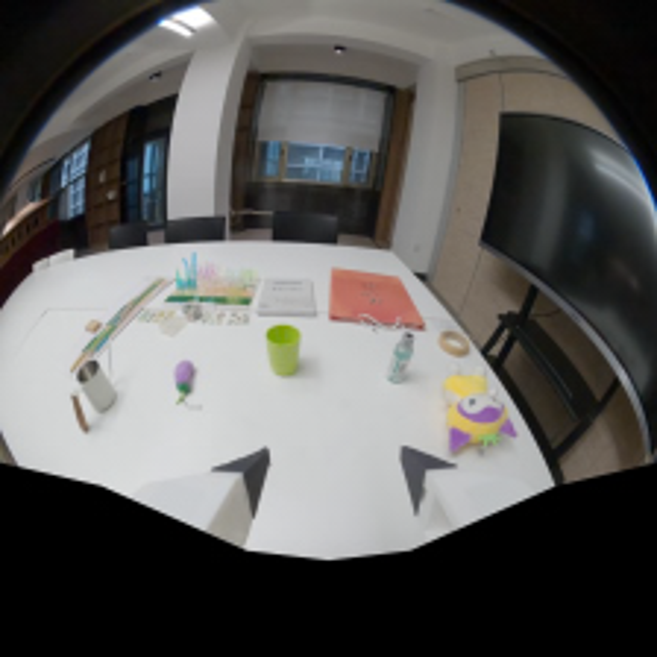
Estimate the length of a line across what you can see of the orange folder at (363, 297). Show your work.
True size ~ 28.4 cm
Endpoints: (329, 293), (410, 303)
Size in the image = sqrt((410 - 329)**2 + (303 - 293)**2) = 82 px
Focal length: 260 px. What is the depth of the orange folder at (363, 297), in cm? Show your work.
Depth = focal length * true size / size in the image = 260 * 28.4 / 82 = 90.0 cm
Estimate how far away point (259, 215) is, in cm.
443.5
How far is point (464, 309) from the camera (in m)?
2.247
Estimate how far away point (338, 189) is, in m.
4.266
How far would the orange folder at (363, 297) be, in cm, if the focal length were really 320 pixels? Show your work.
Depth = focal length * true size / size in the image = 320 * 28.4 / 82 = 110.8 cm
